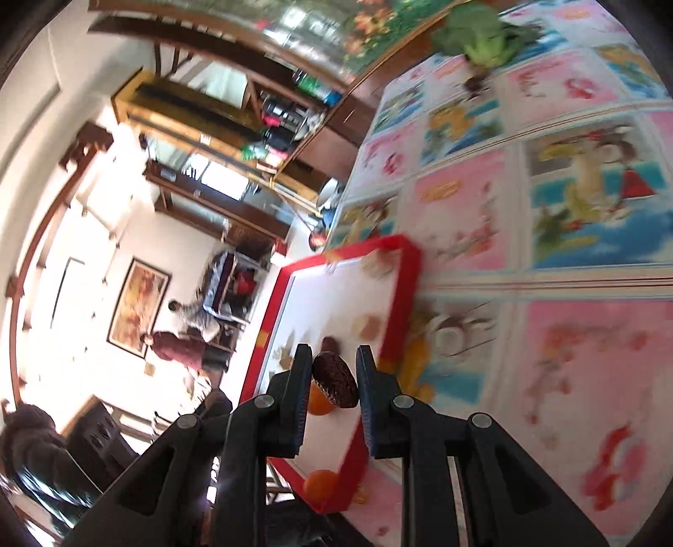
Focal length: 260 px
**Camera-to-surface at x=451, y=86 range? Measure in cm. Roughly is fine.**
29 cm or so.

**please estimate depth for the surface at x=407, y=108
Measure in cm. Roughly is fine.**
It's 38 cm away.

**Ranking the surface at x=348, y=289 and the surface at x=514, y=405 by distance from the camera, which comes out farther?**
The surface at x=348, y=289, it's more distant.

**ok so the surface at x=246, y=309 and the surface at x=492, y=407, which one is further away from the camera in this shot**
Probably the surface at x=246, y=309.

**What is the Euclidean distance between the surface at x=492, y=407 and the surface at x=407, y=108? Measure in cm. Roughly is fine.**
roughly 47 cm

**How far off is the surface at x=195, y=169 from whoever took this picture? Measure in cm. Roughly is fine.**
The camera is 436 cm from the surface at x=195, y=169.

